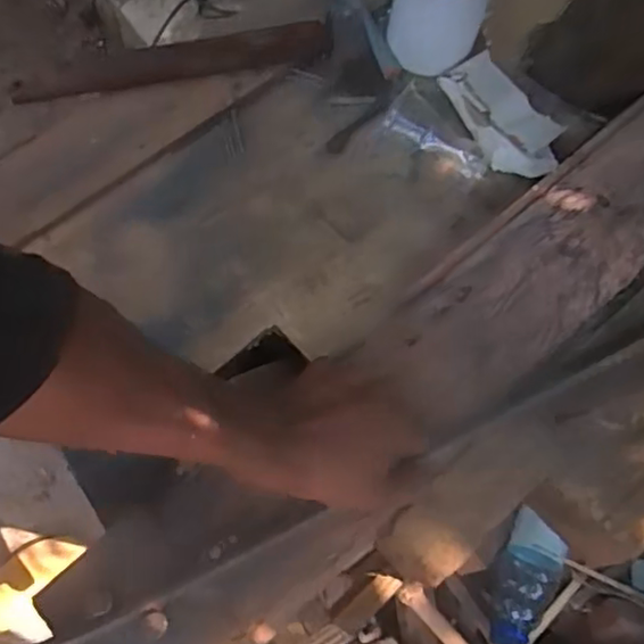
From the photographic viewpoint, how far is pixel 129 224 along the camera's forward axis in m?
0.583

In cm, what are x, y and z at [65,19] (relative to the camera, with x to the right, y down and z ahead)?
(-55.7, -65.0, 147.1)

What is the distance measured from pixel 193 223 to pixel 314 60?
0.212 meters

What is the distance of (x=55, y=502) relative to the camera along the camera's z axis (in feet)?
3.930

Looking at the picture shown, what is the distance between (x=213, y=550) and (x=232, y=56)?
0.447 metres

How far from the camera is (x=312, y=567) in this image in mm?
458

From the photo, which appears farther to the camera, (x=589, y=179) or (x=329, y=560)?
(x=589, y=179)

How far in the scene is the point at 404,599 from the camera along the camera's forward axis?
755mm

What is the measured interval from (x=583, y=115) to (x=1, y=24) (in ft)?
4.239

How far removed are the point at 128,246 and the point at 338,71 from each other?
0.262 metres

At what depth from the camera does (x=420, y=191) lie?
0.628 meters

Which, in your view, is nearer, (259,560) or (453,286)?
(259,560)

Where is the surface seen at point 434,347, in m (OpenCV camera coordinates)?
(0.078, 0.019, 0.528)

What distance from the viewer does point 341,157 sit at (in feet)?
2.089

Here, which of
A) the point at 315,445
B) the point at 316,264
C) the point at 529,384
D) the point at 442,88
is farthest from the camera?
the point at 442,88

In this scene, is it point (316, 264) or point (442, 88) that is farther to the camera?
point (442, 88)

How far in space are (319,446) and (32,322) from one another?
18.9 cm

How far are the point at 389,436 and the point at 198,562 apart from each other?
140 mm

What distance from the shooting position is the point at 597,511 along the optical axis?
500 millimetres

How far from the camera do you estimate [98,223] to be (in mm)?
572

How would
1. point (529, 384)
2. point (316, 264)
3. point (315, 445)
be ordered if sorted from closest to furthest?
point (315, 445)
point (529, 384)
point (316, 264)

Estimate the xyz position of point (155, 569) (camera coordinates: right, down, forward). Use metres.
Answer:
(-0.105, 0.153, 0.425)

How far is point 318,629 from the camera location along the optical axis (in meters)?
0.457
